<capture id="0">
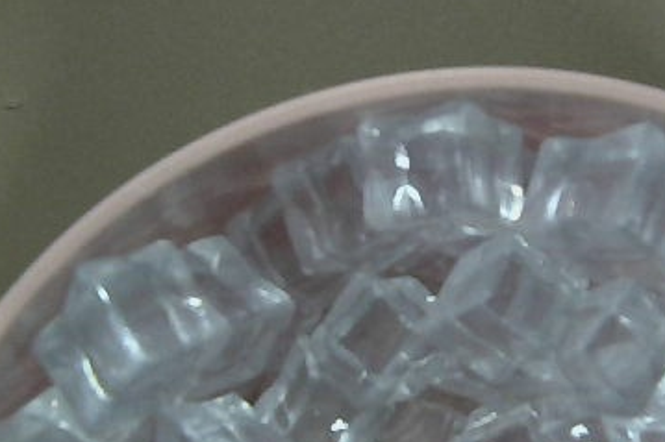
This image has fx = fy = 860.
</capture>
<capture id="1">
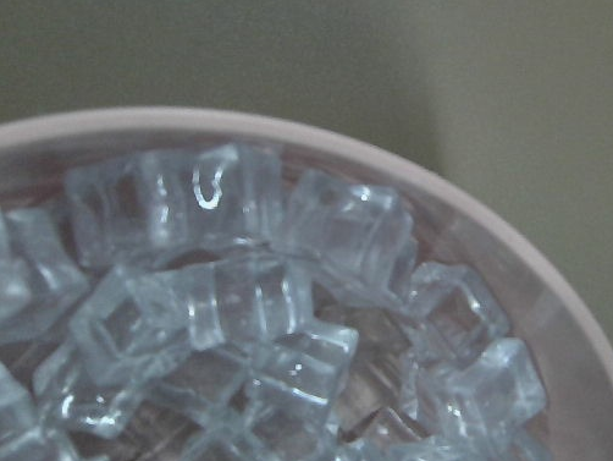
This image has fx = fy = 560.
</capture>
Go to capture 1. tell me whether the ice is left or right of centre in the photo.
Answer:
left
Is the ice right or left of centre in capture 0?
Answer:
right
